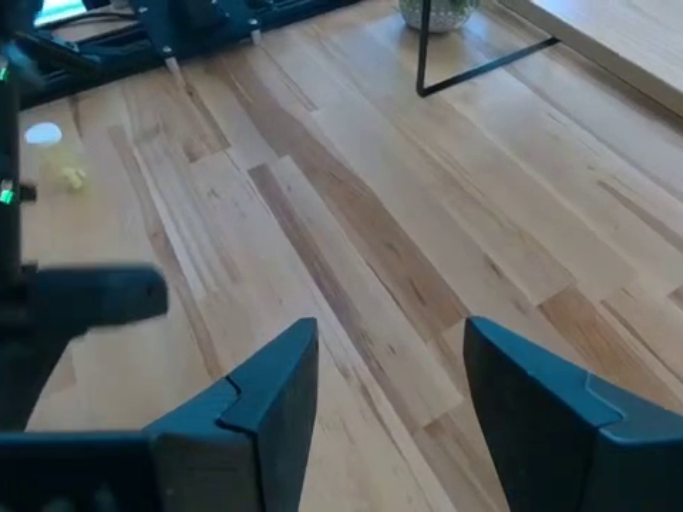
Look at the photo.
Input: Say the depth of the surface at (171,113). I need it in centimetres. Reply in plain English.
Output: Around 49.5 cm.
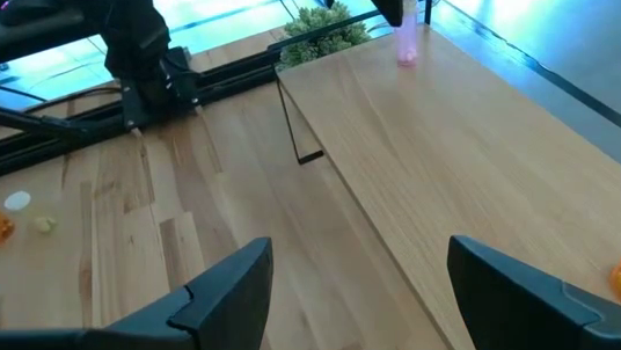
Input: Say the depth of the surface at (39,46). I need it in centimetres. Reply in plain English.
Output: Around 85.0 cm.
